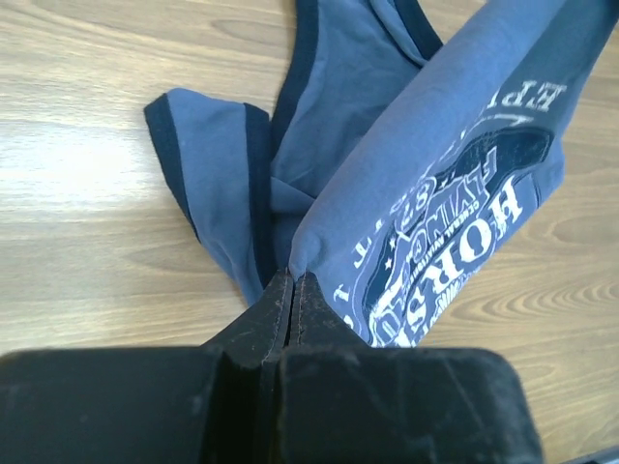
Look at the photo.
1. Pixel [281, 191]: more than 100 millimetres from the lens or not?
Yes.
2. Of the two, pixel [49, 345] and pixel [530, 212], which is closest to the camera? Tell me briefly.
Pixel [49, 345] is closer.
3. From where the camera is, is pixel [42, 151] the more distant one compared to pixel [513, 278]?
No.
